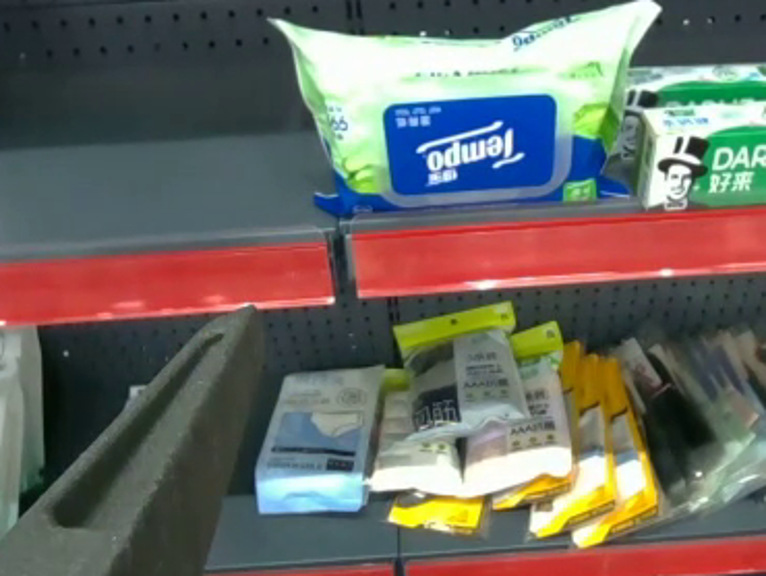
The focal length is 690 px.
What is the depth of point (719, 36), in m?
0.623
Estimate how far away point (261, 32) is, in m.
0.617
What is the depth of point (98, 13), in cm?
59.6
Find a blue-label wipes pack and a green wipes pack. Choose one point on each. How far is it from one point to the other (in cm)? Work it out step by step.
Blue-label wipes pack: pixel (323, 423), depth ~ 79.5 cm
Green wipes pack: pixel (460, 123), depth ~ 36.5 cm
Difference in the image plane ~ 25.8 cm
Depth difference = 79.5 - 36.5 = 43.0 cm
Total distance = sqrt(difference in the image plane**2 + depth difference**2) = sqrt(25.8**2 + 43.0**2) = 50.1 cm
